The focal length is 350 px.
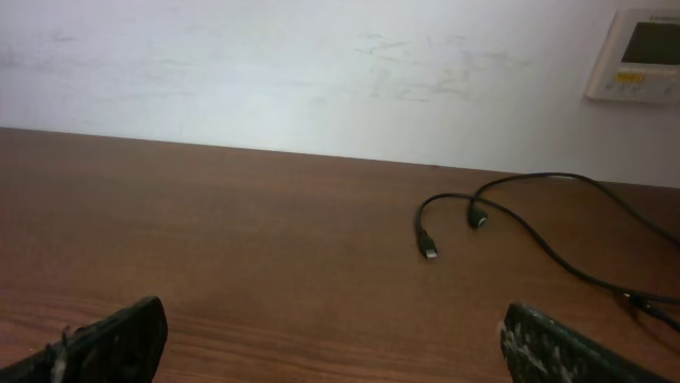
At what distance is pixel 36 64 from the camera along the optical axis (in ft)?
2.01

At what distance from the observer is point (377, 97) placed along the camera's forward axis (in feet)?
1.90

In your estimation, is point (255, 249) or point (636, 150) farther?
point (636, 150)

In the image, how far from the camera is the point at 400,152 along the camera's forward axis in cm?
62.0

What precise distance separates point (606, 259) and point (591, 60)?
307 millimetres

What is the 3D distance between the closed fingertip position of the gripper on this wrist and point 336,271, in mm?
275

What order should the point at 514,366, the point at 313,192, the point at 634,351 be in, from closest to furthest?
the point at 514,366
the point at 634,351
the point at 313,192

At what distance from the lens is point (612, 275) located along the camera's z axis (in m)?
0.38

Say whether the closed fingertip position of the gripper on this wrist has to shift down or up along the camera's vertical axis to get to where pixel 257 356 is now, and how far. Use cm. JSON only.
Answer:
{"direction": "down", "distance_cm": 9.7}

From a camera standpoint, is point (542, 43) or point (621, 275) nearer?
point (621, 275)

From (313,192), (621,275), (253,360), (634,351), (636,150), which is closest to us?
(253,360)

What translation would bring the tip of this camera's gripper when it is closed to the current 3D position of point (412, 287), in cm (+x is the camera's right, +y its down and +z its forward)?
(7.7, 6.4, 25.5)

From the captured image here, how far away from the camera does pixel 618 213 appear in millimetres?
507

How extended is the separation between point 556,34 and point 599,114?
0.15 meters

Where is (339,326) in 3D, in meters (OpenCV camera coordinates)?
(0.002, 0.119, 0.304)

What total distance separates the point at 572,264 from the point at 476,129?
10.66 inches

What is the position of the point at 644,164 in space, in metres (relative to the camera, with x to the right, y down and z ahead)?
(0.525, -0.045, 0.583)

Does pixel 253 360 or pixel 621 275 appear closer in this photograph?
pixel 253 360

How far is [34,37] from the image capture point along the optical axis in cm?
59.2

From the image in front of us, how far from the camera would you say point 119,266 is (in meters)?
0.35

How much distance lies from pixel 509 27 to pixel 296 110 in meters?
0.35

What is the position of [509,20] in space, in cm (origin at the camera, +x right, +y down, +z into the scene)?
(25.5, -25.1, 50.5)

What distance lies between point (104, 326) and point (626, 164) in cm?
75.3

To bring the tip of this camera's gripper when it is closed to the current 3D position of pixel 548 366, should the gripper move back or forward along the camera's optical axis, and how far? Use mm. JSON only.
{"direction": "back", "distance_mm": 20}

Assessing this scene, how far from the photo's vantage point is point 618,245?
0.43 m

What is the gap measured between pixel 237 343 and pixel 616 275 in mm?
411

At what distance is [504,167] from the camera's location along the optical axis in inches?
24.12
